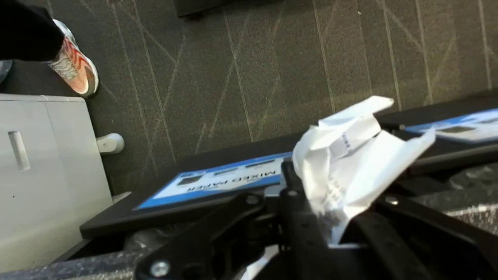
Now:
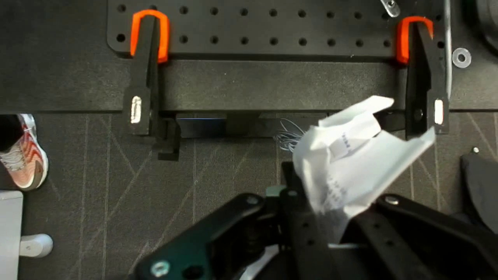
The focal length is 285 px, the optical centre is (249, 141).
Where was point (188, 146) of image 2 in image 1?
[219, 20]
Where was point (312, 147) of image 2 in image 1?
moved
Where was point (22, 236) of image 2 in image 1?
[97, 137]
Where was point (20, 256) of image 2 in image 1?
[101, 153]
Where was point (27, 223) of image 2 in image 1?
[97, 126]
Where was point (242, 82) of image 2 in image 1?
out of view
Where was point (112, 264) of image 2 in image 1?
[179, 148]
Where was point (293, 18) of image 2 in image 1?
out of view
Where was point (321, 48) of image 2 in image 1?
out of view
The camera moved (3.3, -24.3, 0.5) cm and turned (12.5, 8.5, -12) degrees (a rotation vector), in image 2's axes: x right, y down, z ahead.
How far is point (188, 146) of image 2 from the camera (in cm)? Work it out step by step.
Match in image 1: (219, 20)
Lens distortion: small
Without the rotation = (219, 20) rotated by (-12.5, -8.5, 12) degrees = (198, 79)
Shift in y = 79 - 146 = -67 px
Pixels from centre = 79 - 141 = -62 px
Depth = (focal length · move down - pixels from centre · move ahead) / shift = (285 · (-24.3) - (-62) · 0.5) / (-67) = (-6925.5 - (-31)) / (-67) = -6894.5 / (-67) = 102.9 cm
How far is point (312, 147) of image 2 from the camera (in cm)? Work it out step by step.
Match in image 1: it moved, so can't triangulate
Estimated depth ≈ 13.4 cm
